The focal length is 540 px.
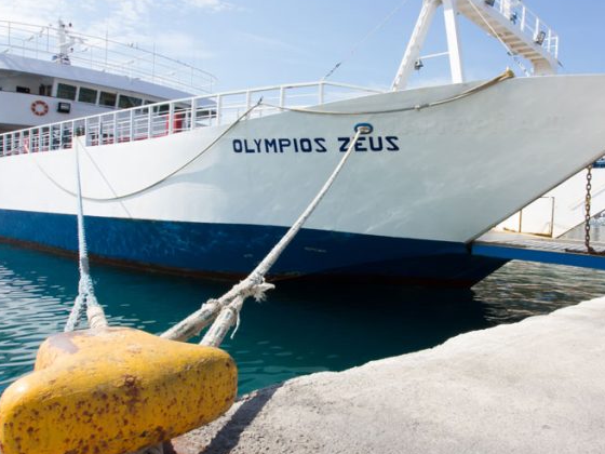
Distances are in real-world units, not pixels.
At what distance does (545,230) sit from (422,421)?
13979mm

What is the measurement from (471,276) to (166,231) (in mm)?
6313

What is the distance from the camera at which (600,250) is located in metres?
9.60

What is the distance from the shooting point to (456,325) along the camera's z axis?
339 inches

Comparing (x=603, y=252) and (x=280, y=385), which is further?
(x=603, y=252)

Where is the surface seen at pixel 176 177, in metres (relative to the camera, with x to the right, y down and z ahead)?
(-2.44, -0.96, 11.02)

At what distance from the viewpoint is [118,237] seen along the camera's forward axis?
1318 centimetres

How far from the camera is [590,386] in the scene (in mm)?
2950

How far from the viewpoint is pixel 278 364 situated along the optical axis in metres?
6.51

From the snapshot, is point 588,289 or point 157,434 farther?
point 588,289

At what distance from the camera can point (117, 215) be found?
12844 millimetres

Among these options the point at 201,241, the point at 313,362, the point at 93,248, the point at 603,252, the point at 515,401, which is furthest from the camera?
the point at 93,248

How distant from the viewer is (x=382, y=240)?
30.5 feet

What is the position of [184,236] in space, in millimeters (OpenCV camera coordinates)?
(-2365, 199, 11313)

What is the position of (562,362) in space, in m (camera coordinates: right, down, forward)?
(1.70, 0.89, 3.39)

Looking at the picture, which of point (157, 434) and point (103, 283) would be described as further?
point (103, 283)

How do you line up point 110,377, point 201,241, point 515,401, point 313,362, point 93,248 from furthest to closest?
1. point 93,248
2. point 201,241
3. point 313,362
4. point 515,401
5. point 110,377

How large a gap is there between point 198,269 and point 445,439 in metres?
9.92

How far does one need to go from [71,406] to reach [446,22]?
11.0m

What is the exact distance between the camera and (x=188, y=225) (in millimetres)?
11054

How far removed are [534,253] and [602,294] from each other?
4.22 m

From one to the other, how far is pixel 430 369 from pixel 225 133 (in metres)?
7.37

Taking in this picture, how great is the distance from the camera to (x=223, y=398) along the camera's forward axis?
191cm
